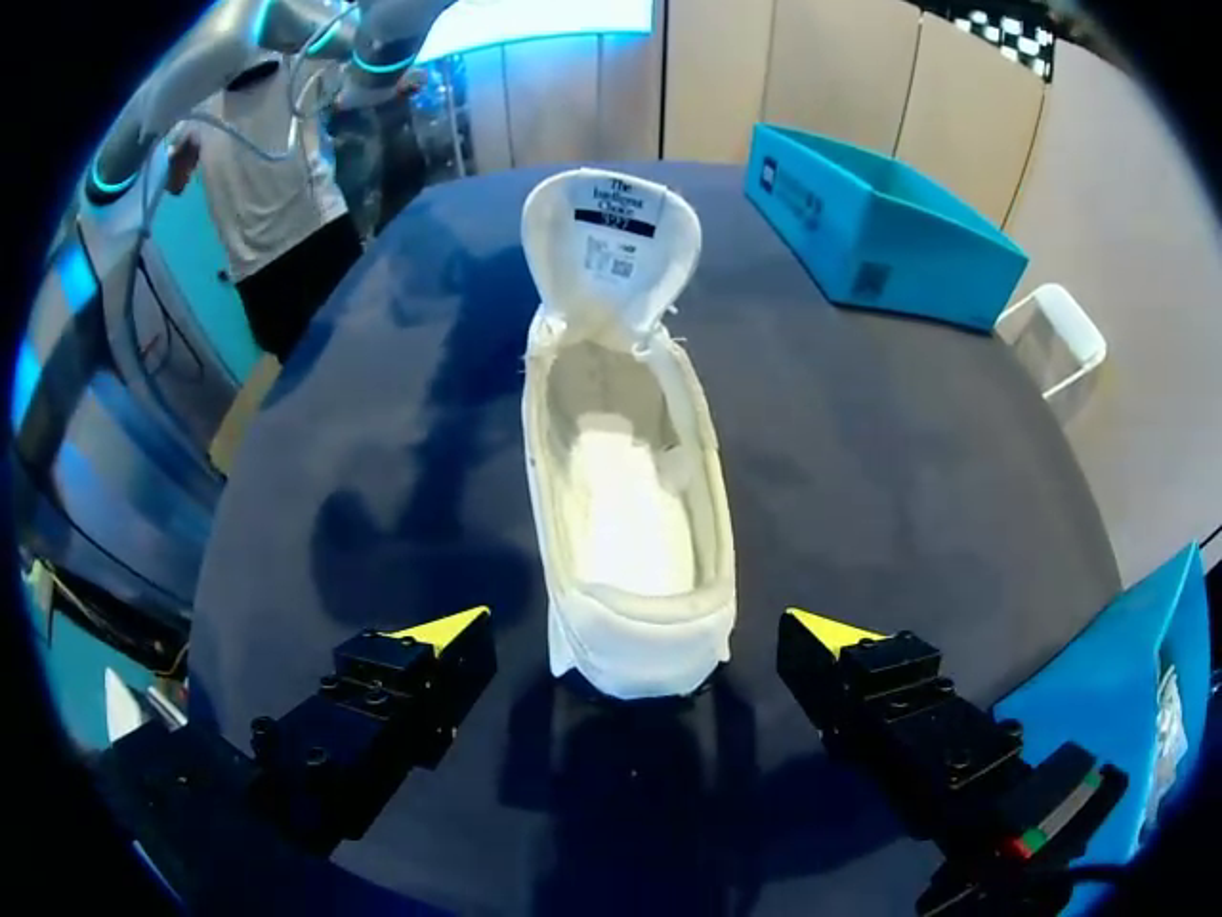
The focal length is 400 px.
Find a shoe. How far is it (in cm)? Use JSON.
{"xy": [631, 507], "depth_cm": 22.1}
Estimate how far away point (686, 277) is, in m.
0.15
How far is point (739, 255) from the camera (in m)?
0.42
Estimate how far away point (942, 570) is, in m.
0.22
